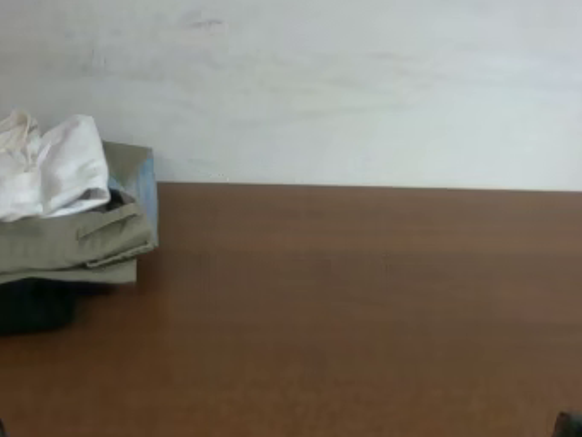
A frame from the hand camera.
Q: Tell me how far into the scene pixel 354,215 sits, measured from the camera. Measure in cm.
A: About 57.2 cm
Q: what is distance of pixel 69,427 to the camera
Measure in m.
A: About 0.306 m
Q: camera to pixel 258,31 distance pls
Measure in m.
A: About 0.561 m
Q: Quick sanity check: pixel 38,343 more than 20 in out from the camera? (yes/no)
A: No
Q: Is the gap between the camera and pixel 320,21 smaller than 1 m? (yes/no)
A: Yes
